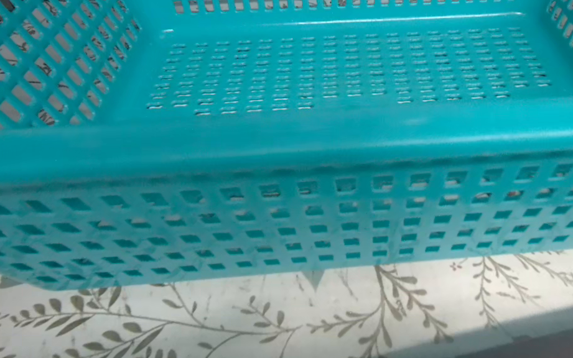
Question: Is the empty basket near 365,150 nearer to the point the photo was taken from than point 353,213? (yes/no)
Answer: yes

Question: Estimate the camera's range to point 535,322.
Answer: Around 0.152 m.

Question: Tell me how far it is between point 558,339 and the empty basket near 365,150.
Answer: Roughly 0.107 m.

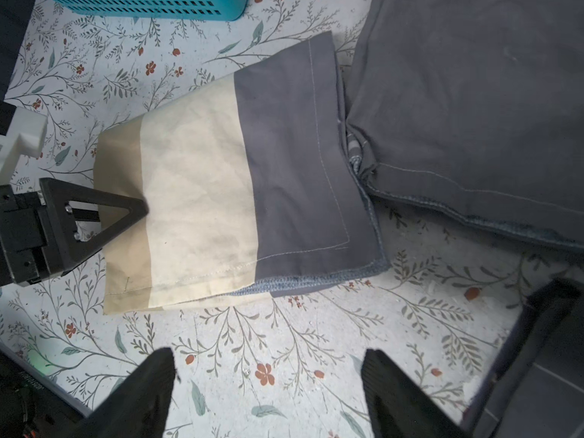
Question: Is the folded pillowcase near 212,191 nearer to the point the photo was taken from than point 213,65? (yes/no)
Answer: yes

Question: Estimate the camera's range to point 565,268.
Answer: Around 0.192 m.

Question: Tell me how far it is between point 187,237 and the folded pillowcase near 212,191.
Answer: Roughly 0.046 m.

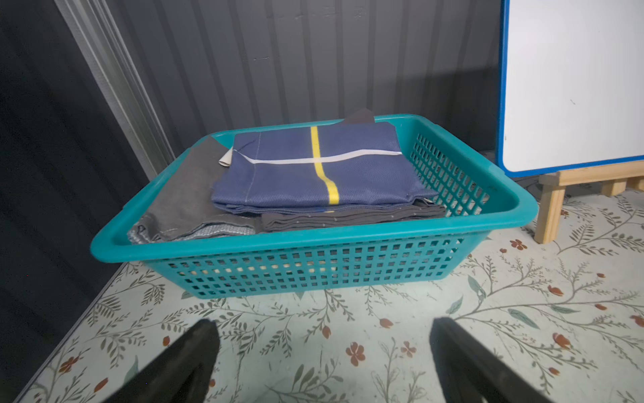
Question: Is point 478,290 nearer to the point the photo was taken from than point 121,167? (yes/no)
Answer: yes

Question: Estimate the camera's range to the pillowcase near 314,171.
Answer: Around 0.246 m.

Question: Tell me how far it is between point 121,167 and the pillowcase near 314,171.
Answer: Roughly 0.364 m.

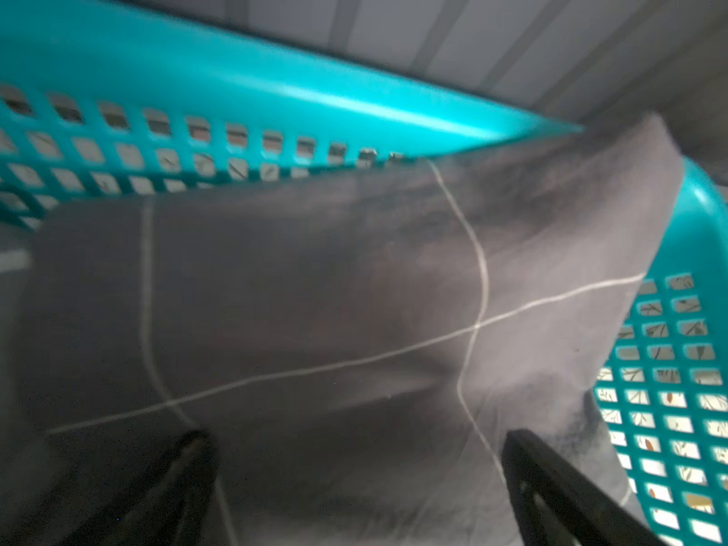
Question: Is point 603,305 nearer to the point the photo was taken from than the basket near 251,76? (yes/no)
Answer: no

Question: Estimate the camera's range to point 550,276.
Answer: Around 0.109 m.

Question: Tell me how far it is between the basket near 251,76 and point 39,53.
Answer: Roughly 0.044 m.

